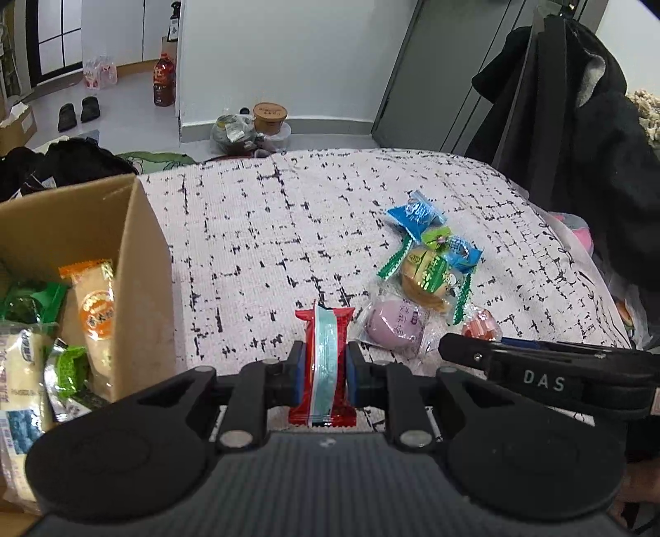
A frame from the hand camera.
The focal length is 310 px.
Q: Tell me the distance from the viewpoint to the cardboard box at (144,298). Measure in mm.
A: 139 millimetres.
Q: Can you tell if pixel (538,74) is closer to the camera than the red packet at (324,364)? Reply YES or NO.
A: NO.
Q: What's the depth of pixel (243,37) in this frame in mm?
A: 861 millimetres.
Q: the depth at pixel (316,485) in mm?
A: 46 millimetres.
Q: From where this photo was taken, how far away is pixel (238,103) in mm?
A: 1097 millimetres.
